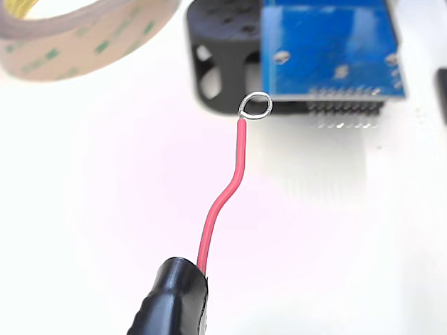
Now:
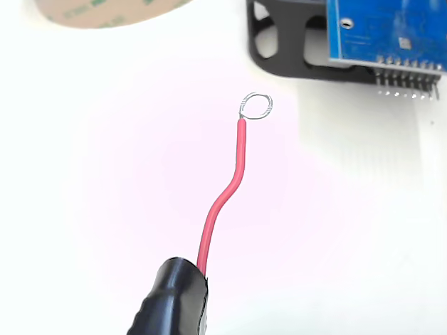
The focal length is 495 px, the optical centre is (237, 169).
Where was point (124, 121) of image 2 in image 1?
[81, 170]
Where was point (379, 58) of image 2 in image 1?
[312, 90]
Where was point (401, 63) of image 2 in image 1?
[336, 92]
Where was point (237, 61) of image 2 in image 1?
[185, 104]
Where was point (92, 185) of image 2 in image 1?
[55, 232]
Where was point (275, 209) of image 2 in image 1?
[226, 245]
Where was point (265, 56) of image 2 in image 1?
[209, 97]
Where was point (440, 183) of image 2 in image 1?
[391, 206]
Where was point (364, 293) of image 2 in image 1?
[318, 319]
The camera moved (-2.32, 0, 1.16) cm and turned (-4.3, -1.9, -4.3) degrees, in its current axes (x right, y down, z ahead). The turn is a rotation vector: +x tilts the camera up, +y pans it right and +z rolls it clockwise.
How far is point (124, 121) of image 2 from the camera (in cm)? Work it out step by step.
Match in image 1: (81, 170)
Lens distortion: too large to triangulate
Estimated depth ~ 34.9 cm
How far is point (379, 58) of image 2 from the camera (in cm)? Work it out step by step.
Match in image 1: (312, 90)
Lens distortion: too large to triangulate
Estimated depth ~ 26.3 cm
